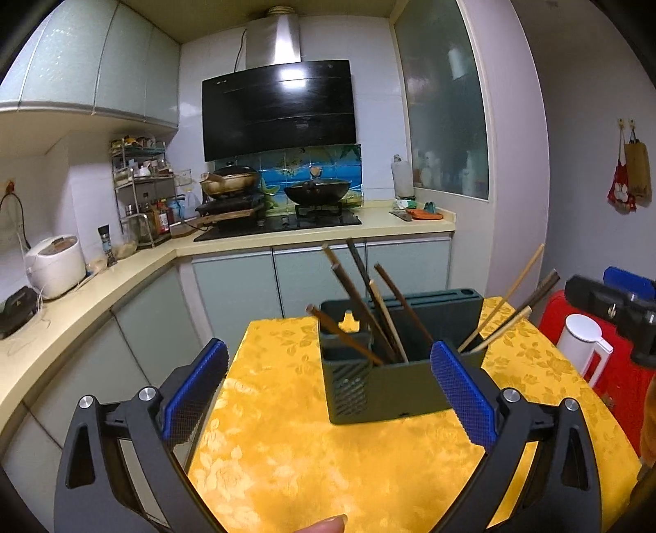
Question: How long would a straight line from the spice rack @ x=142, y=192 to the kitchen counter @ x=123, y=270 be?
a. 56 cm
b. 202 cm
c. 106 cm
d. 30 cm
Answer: a. 56 cm

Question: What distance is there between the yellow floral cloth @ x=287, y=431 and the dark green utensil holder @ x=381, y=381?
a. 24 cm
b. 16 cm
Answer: b. 16 cm

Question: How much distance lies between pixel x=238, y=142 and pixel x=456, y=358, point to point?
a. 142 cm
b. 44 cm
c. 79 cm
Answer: a. 142 cm

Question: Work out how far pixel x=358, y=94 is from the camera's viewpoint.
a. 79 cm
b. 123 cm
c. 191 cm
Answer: b. 123 cm

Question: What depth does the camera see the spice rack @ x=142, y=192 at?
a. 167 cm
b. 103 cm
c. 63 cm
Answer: b. 103 cm

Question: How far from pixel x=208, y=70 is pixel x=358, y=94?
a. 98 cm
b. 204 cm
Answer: a. 98 cm

